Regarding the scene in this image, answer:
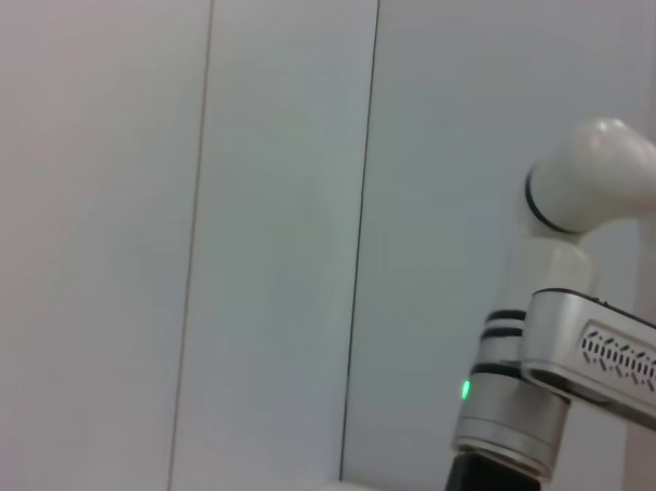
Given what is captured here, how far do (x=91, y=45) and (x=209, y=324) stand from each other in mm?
303

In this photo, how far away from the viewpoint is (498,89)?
0.980 m

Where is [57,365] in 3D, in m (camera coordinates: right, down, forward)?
(-0.217, 0.097, 0.529)

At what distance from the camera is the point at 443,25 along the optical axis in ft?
3.327

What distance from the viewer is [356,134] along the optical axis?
100.6cm

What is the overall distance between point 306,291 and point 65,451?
1.343ft

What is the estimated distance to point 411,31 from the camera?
102.9 cm

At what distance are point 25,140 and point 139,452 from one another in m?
0.304

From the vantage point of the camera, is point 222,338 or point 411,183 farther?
point 411,183

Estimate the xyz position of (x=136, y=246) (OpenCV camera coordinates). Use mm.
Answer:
(-175, 1, 600)

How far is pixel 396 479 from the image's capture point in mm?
964

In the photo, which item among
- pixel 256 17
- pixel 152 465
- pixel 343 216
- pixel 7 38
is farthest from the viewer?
pixel 343 216

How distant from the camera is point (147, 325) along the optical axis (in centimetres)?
61.8

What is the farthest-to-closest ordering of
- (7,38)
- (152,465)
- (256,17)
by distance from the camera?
(256,17)
(152,465)
(7,38)

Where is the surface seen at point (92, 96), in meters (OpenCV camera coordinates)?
(-0.195, -0.124, 0.547)

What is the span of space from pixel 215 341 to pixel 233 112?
25.3 cm

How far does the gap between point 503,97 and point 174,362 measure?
61.8cm

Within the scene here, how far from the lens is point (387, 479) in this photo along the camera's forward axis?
0.969 meters

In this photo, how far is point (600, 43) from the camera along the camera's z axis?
93.7cm

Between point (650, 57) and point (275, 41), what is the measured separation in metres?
0.516

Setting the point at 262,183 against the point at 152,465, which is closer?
the point at 152,465

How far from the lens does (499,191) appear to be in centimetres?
96.4

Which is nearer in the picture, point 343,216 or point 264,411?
point 264,411
